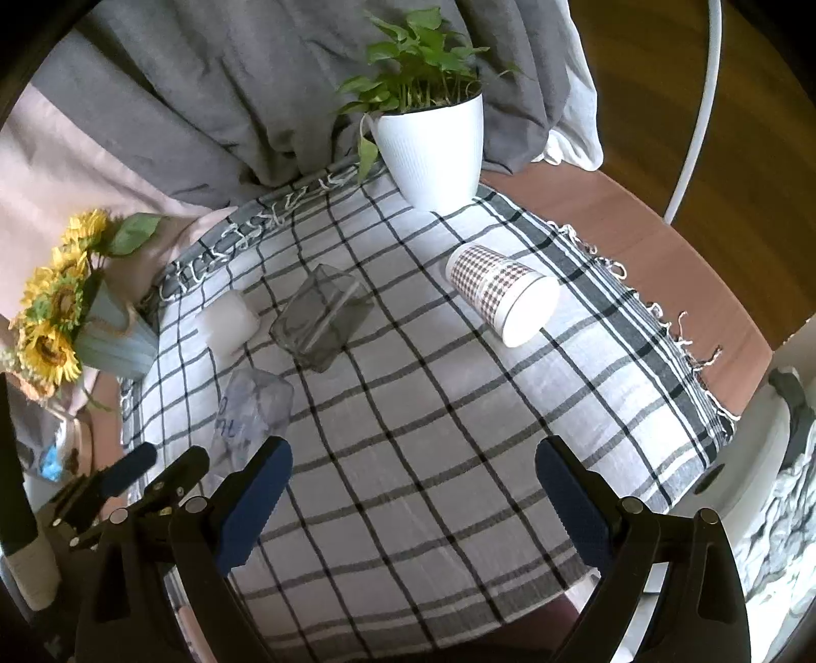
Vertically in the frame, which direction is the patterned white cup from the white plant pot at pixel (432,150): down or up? down
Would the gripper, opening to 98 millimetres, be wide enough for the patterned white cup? yes
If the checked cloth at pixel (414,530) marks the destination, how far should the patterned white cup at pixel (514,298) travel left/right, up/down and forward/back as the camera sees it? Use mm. 78 millimetres left, 191 millimetres down, 4 millimetres back
